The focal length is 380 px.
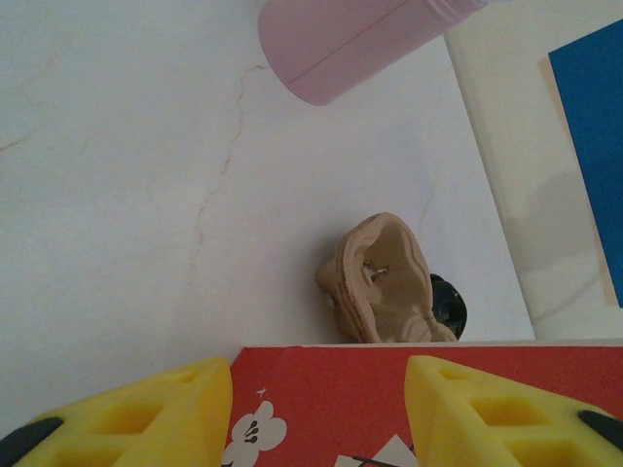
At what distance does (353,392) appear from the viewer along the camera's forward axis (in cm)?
17.7

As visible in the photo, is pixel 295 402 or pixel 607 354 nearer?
pixel 607 354

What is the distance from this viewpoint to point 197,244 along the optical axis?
0.817ft

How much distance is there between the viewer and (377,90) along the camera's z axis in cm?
44.9

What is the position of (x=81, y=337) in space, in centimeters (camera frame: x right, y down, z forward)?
(-11.8, 5.3, 19.4)

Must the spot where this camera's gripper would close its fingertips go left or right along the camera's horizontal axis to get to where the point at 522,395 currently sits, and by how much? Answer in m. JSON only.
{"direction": "right", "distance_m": 0.037}

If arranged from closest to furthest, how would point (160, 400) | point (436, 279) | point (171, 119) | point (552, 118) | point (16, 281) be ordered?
point (160, 400) < point (16, 281) < point (171, 119) < point (436, 279) < point (552, 118)

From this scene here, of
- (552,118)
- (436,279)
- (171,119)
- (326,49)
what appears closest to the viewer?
(171,119)

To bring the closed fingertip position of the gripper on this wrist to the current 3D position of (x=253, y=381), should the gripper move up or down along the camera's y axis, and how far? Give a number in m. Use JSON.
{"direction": "down", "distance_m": 0.052}

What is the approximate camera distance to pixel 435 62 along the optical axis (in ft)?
1.935

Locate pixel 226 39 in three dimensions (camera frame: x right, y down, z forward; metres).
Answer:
(-0.068, -0.153, 0.301)

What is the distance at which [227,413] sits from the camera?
0.301 ft

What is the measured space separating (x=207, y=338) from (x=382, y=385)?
12.0 centimetres

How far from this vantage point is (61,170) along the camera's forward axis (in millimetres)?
202

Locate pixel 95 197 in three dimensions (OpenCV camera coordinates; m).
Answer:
(-0.120, -0.020, 0.212)

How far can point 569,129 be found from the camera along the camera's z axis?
595 millimetres

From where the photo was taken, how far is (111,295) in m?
0.207

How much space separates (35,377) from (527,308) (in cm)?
74.0

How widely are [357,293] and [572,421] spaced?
20.9 centimetres

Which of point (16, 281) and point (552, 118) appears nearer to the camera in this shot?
point (16, 281)

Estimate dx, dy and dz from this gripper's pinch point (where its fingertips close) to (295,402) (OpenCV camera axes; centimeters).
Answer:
(-1.0, 5.0, 9.8)

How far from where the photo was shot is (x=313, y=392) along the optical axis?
19.0 cm

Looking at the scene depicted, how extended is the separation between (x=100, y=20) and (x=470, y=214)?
509mm

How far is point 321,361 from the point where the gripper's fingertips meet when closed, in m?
0.117

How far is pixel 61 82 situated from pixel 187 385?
211 mm

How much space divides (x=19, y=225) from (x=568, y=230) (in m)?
0.717

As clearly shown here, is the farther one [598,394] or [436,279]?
[436,279]
